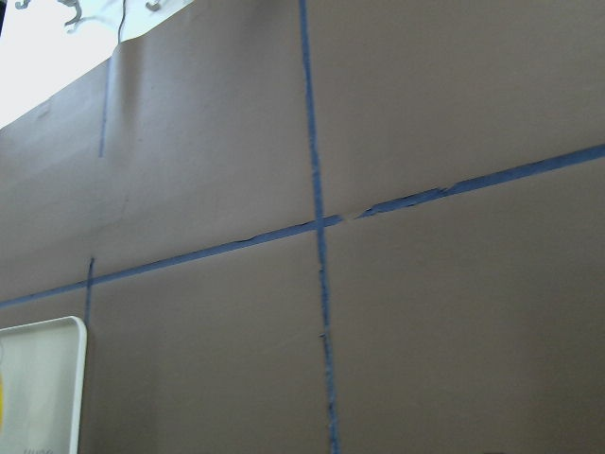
Input: Estimate the distance from the camera to the spot at <112, 419>.
1. 26.7 cm
2. 55.7 cm
Output: 2
Input: Estimate the distance from the camera to the spot at <312, 255>.
1. 27.0 cm
2. 44.7 cm
3. 73.8 cm
Output: 2
Input: Estimate the distance from the camera to the spot at <53, 370>.
1. 64.8 cm
2. 264.9 cm
3. 131.0 cm
Output: 1
Input: Estimate the distance from the camera to the spot at <124, 239>.
1. 128.8 cm
2. 62.8 cm
3. 30.6 cm
4. 264.0 cm
Output: 2
Input: Estimate the distance from the camera to the spot at <394, 224>.
1. 8.8 cm
2. 18.9 cm
3. 4.1 cm
4. 40.5 cm
Output: 4
Input: Estimate the distance from the camera to the spot at <356, 168>.
1. 88.1 cm
2. 175.9 cm
3. 351.3 cm
4. 44.1 cm
Output: 4
Input: More than 20 cm between the camera and the spot at <284, 414>?
1. Yes
2. No
Output: 1
Input: Let me check the distance from the spot at <112, 419> to the spot at <124, 239>.
1. 5.4 cm
2. 49.9 cm
3. 11.4 cm
4. 23.9 cm
Output: 4
